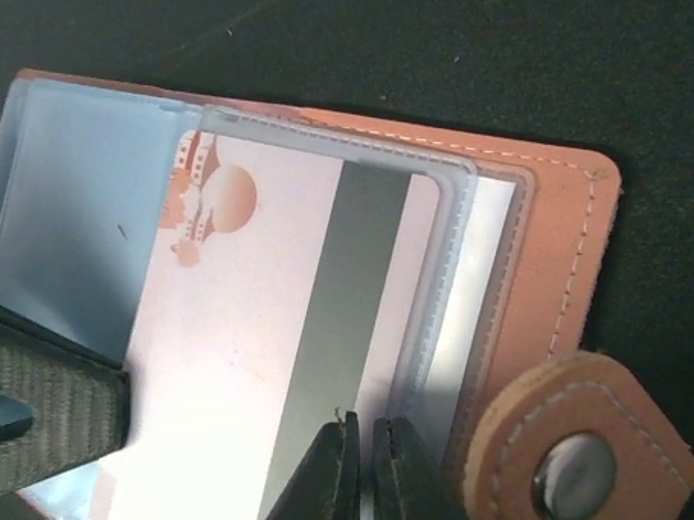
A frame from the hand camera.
From where the picture was taken, pixel (x=189, y=467) is about 0.114 metres away.
Pixel (x=667, y=144) has a depth from the camera of 0.084 metres.
A straight line from pixel (x=347, y=279) to pixel (x=112, y=385) would be 0.051 metres long.
Between pixel (x=112, y=385) and pixel (x=616, y=173), the one that lies farther from the camera is pixel (x=112, y=385).
Pixel (x=616, y=173) and pixel (x=545, y=131) are 0.014 metres apart.
Pixel (x=347, y=279) lies at roughly 0.102 metres from the camera.
In this image, the depth of pixel (x=279, y=366) is roughly 0.106 metres.
